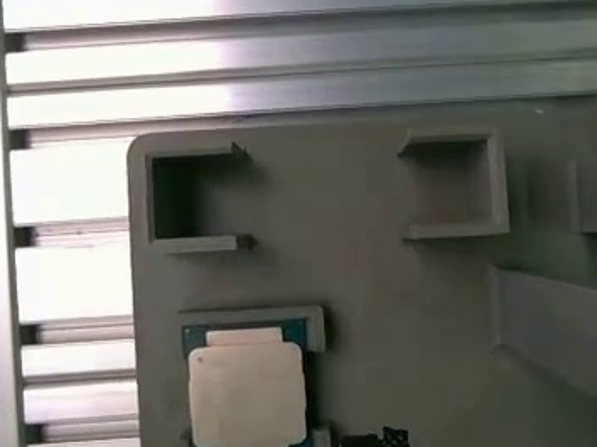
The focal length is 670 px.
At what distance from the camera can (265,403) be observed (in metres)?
0.253

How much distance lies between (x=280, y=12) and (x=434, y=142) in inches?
3.55

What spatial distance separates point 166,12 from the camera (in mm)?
276

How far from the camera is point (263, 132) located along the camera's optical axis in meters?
0.270

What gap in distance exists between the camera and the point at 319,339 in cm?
25.5

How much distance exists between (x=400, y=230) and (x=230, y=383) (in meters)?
0.088

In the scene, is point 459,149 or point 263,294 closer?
point 459,149

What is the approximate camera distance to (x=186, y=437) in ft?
0.856

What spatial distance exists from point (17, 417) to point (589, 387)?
0.219 metres

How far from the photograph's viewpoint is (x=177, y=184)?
0.856 ft

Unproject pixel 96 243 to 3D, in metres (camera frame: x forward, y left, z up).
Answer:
(0.277, 0.082, -0.008)

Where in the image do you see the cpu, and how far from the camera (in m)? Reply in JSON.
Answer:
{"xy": [248, 395], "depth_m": 0.253}

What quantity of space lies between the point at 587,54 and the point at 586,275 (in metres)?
0.092

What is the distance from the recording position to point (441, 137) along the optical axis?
0.228m

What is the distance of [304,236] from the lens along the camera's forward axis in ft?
0.880

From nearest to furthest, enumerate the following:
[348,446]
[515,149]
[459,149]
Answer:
[348,446], [459,149], [515,149]

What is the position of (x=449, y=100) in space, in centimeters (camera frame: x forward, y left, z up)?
(27.2, -6.2, 5.1)

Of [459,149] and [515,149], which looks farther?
[515,149]
